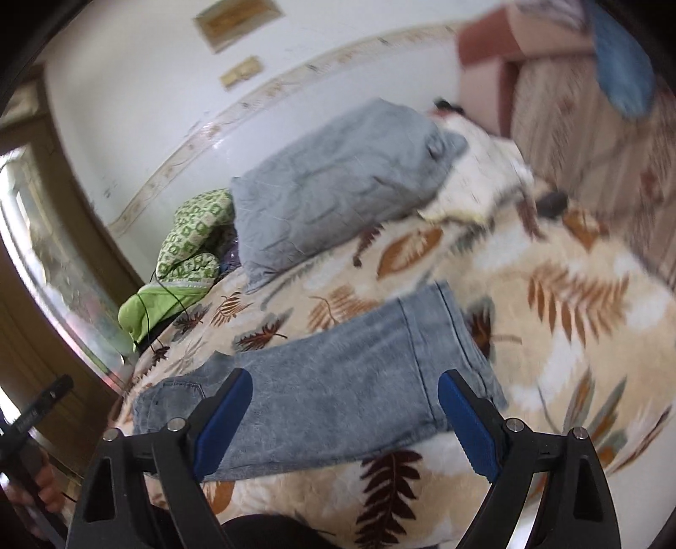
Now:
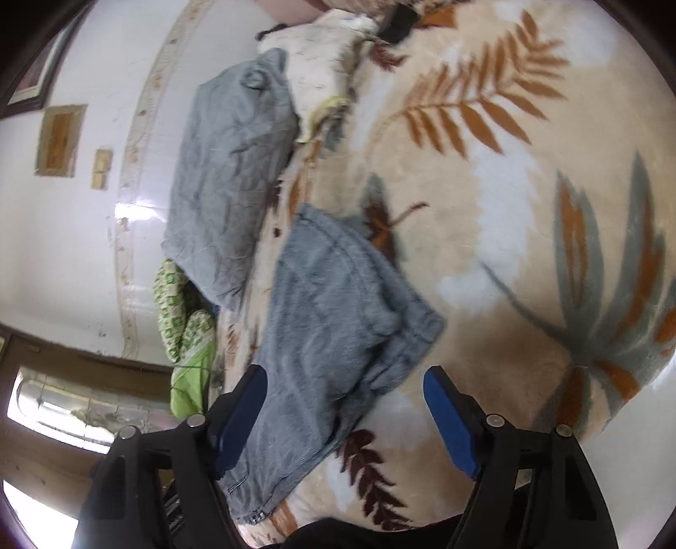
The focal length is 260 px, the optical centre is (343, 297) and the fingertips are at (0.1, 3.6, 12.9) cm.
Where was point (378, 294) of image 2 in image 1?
[477, 373]
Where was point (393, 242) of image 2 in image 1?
[489, 348]
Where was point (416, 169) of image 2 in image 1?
[522, 318]
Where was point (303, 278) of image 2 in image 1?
[413, 326]
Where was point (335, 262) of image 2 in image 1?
[447, 334]
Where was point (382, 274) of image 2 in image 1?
[483, 363]
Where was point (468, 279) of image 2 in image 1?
[528, 391]
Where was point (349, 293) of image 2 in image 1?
[452, 360]
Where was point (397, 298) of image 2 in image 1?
[489, 382]
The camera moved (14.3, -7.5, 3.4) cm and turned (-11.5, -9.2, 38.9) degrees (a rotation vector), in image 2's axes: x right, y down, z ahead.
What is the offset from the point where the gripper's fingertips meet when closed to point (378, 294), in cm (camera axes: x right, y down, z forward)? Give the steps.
Same point in image 1: (477, 373)
Lens distortion: too large to triangulate
Depth by eye ≈ 16.4 cm
Right of the camera = (x − centre x) × depth / focal length = (378 − 343) × 16.4 / 260 = 2.2 cm
Down from the camera = (y − centre y) × depth / focal length = (294 − 297) × 16.4 / 260 = -0.2 cm
Offset = (right, down, depth) − fingertips = (2.2, -0.2, 16.4) − (0.1, 3.6, 12.9) = (2.1, -3.8, 3.5) cm
Between the fingers? no
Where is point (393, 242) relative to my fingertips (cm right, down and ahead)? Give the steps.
Same point in image 1: (489, 348)
Lens distortion: too large to triangulate
Depth by eye ≈ 18.3 cm
Right of the camera ≈ 3.7 cm
Down from the camera ≈ -4.0 cm
Offset = (right, down, depth) − fingertips = (3.7, -4.0, 18.3) − (0.1, 3.6, 12.9) = (3.6, -7.6, 5.4) cm
Between the fingers? no
